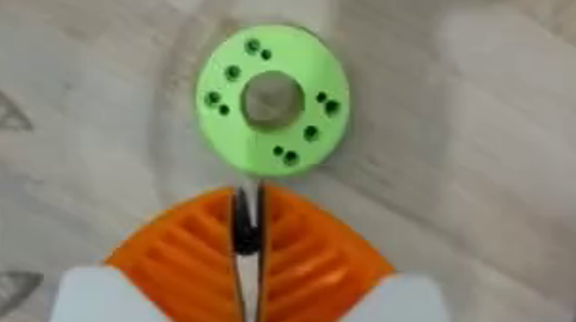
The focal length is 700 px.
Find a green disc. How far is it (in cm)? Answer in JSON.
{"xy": [275, 145], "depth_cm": 41.7}
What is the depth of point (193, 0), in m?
0.42
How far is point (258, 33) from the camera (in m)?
0.40
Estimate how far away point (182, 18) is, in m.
0.42
